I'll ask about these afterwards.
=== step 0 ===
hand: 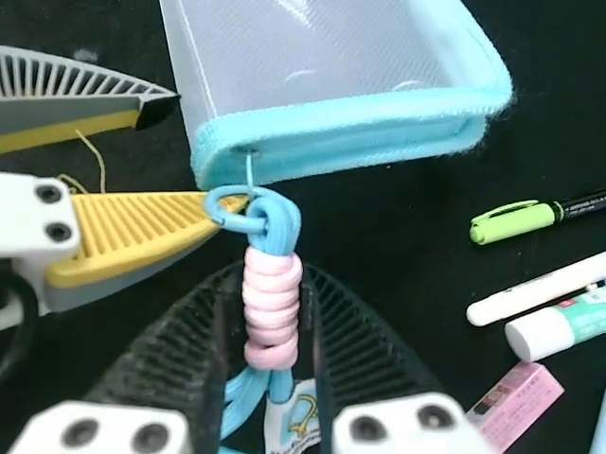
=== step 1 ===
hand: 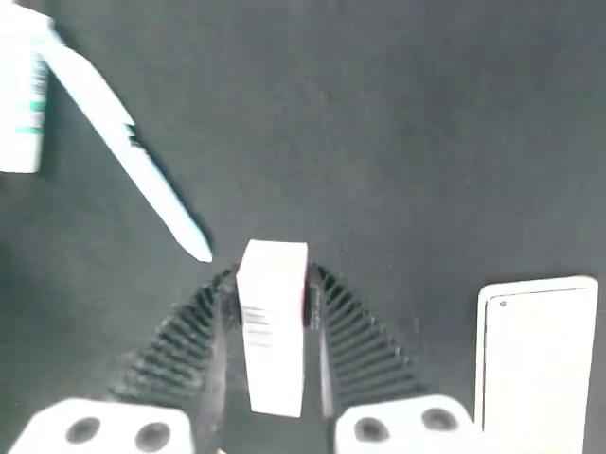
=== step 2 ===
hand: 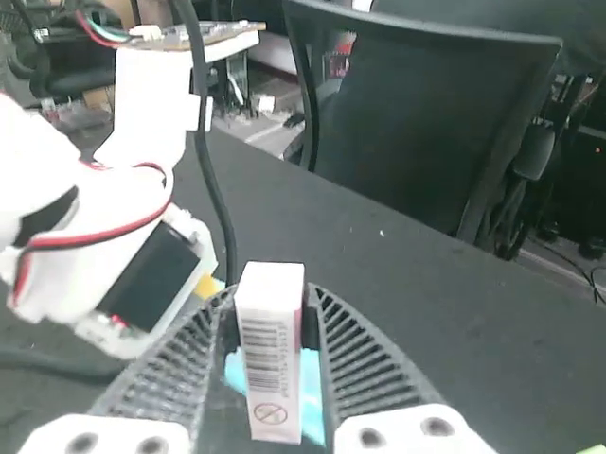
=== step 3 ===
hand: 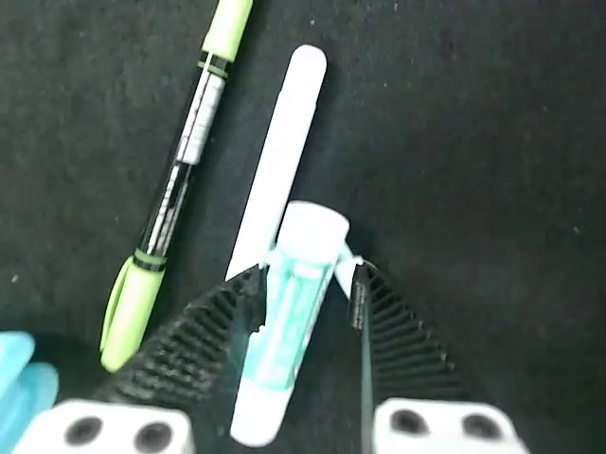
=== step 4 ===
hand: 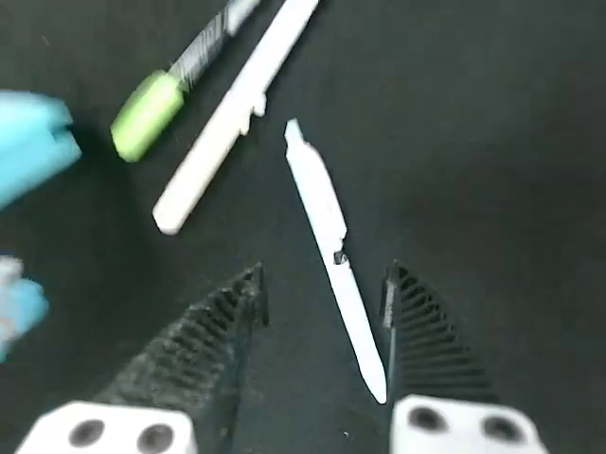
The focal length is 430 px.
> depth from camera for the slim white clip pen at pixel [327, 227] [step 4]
21.1 centimeters
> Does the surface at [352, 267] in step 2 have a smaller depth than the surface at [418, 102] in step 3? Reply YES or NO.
NO
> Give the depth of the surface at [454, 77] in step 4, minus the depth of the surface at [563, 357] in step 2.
-16.8 centimeters
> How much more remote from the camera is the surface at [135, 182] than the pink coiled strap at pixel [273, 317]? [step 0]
9.5 centimeters
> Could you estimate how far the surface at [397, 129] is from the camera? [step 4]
21.6 centimeters
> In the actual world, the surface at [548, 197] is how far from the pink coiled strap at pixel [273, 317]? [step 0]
18.5 centimeters
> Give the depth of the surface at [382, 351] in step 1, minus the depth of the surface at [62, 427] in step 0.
2.3 centimeters
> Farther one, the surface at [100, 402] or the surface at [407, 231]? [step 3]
The surface at [407, 231]
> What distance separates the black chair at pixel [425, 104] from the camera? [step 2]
61.9 centimeters
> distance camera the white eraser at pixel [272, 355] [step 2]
12.5 centimeters
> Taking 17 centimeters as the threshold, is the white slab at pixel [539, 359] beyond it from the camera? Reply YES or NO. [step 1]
YES
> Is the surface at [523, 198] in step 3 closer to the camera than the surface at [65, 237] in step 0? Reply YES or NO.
NO
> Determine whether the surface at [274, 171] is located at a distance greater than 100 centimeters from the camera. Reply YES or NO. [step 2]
NO
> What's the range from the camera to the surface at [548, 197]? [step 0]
23.1 centimeters
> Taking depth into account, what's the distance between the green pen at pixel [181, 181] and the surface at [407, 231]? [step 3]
7.9 centimeters
